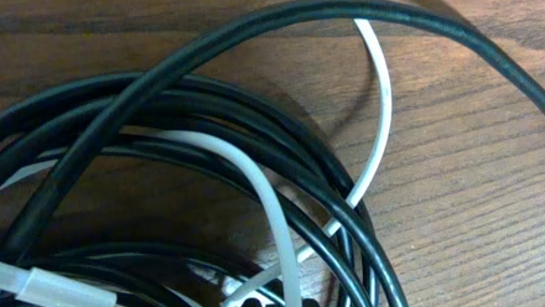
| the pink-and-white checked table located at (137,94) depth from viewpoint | no pink-and-white checked table visible |
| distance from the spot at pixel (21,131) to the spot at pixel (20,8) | 3 centimeters |
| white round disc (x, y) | no white round disc in this image |
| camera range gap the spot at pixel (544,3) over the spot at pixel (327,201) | 3 centimeters |
